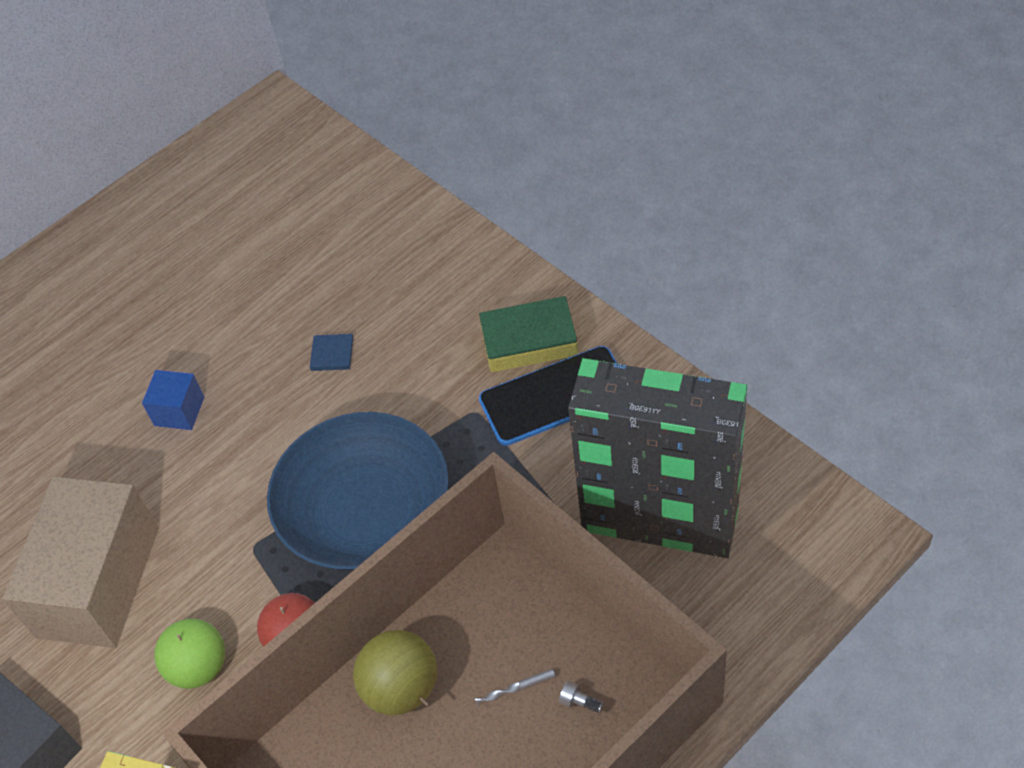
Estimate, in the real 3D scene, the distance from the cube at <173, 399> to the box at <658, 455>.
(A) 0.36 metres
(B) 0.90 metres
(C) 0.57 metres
(C)
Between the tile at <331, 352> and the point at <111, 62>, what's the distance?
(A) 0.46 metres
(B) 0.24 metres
(A)
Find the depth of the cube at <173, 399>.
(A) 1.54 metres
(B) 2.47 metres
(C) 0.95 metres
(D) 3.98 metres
(A)
